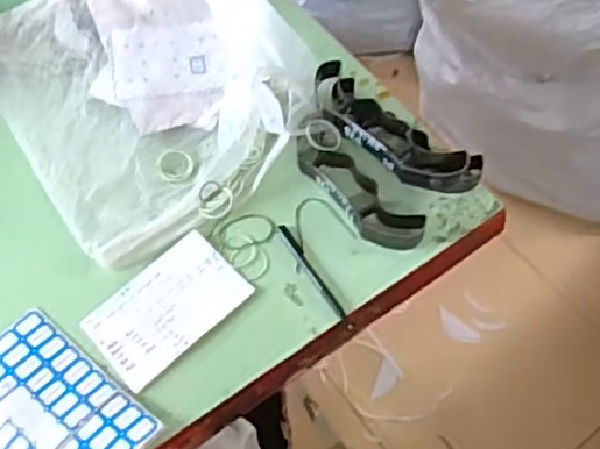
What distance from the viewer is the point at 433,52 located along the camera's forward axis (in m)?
1.614

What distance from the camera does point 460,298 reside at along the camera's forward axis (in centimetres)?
158.4

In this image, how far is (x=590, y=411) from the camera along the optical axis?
4.919ft

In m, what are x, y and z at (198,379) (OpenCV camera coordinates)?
(-0.100, 0.150, 0.751)

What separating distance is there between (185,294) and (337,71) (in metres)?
0.318

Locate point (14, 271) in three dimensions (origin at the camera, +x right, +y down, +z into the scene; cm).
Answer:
(-31.2, 4.8, 81.7)

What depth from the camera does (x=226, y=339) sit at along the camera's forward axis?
2.533 feet

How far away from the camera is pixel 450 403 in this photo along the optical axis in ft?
4.948

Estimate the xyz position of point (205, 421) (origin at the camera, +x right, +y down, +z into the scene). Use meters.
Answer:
(-0.092, 0.189, 0.745)

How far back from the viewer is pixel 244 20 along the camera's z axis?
0.935 metres

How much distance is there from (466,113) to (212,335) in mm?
1039

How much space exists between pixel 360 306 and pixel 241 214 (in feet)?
0.561

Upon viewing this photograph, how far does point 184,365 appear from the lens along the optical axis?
759mm

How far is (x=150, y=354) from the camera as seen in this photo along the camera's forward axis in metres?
0.765

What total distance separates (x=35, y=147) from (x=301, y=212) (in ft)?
1.095

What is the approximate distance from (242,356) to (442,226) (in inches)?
10.33

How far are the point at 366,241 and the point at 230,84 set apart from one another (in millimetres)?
258

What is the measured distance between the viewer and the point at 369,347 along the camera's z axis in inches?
60.67
